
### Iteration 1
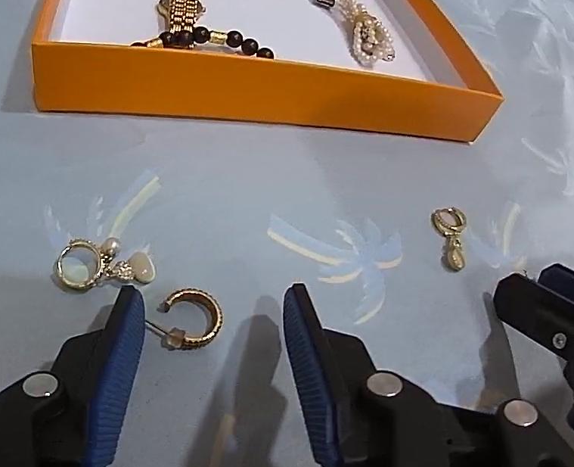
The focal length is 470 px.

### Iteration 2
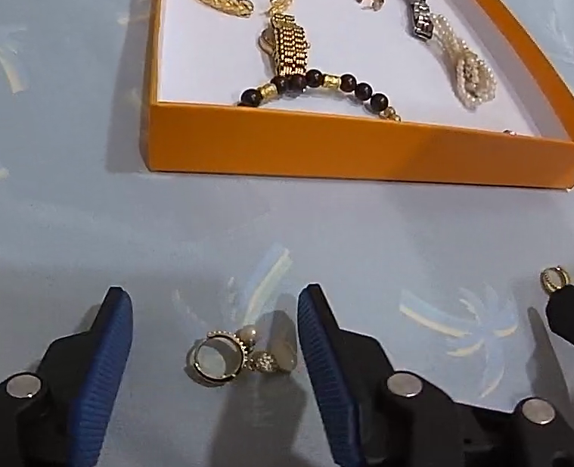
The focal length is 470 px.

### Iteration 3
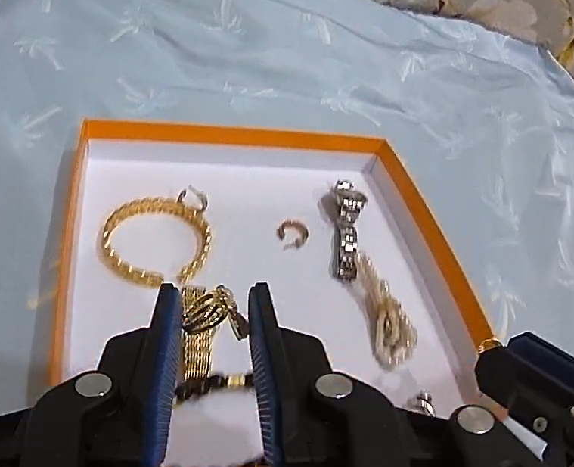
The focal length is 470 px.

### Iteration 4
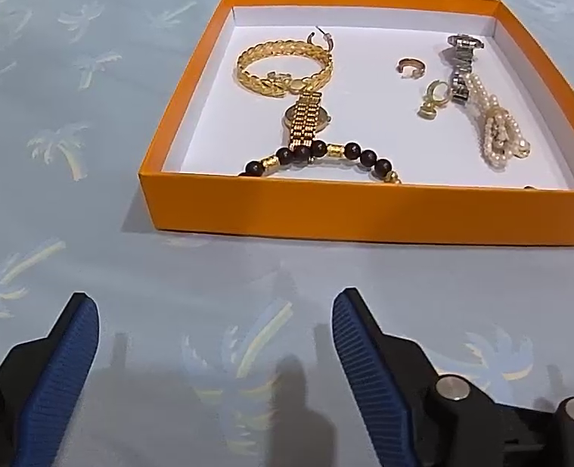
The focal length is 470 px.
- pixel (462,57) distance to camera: 27.6 centimeters.
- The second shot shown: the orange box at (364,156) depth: 16.4 centimeters.
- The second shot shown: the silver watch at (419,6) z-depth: 26.0 centimeters.
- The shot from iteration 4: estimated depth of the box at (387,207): 17.3 centimeters.
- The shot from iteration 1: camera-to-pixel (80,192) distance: 14.2 centimeters.
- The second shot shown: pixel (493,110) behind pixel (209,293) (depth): 9.2 centimeters.
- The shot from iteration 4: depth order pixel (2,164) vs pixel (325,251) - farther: Pixel (2,164).
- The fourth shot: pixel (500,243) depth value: 18.3 centimeters.
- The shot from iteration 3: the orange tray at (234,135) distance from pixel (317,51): 15.7 centimeters.
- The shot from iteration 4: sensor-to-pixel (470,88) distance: 24.9 centimeters.
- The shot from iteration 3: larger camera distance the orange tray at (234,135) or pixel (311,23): Pixel (311,23).
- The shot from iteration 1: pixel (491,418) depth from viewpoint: 8.1 centimeters.
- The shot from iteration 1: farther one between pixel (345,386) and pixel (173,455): Pixel (173,455).
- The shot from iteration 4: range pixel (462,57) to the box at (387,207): 16.5 centimeters.
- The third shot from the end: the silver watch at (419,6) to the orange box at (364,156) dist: 15.8 centimeters.
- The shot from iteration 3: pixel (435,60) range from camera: 44.0 centimeters.
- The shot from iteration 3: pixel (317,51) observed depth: 39.5 centimeters.
